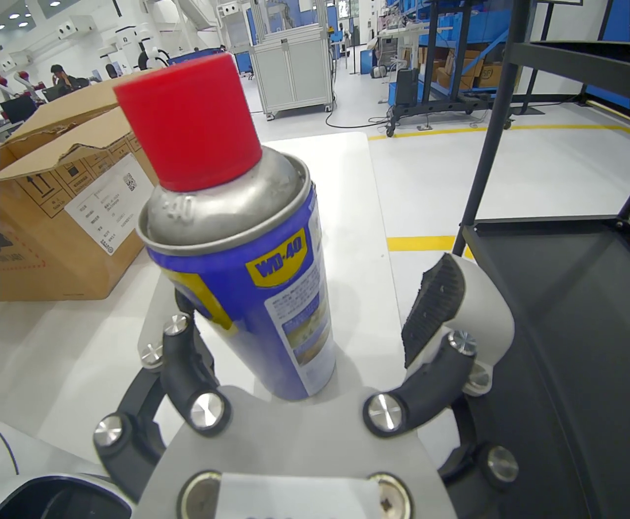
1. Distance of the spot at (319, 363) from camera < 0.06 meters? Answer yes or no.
No.
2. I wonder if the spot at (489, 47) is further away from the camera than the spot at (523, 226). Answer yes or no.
Yes.
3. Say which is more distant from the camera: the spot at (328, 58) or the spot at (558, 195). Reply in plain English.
The farther one is the spot at (328, 58).
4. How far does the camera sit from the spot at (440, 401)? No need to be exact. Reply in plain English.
Roughly 0.06 meters.
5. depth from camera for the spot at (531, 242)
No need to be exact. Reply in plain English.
It's roughly 0.48 meters from the lens.
